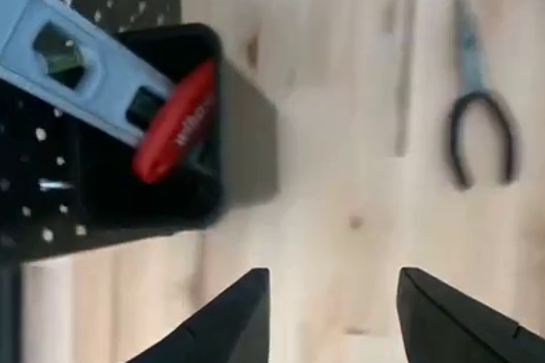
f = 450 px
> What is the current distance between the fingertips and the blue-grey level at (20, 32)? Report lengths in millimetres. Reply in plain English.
Straight-line range from the fingertips to the blue-grey level at (20, 32): 165 millimetres.
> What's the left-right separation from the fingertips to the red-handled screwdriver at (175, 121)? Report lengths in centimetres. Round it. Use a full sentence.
Laterally, the red-handled screwdriver at (175, 121) lies away from the gripper tips by 7 centimetres to the left.
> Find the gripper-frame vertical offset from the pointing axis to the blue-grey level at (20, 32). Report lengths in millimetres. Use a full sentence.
In the gripper frame, the vertical correction needed to align with the blue-grey level at (20, 32) is 64 millimetres up.
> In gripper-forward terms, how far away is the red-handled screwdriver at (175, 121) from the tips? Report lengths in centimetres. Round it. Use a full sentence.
Ignoring sideways offset, the red-handled screwdriver at (175, 121) is ahead of the fingertips along the gripper's axis by 13 centimetres.
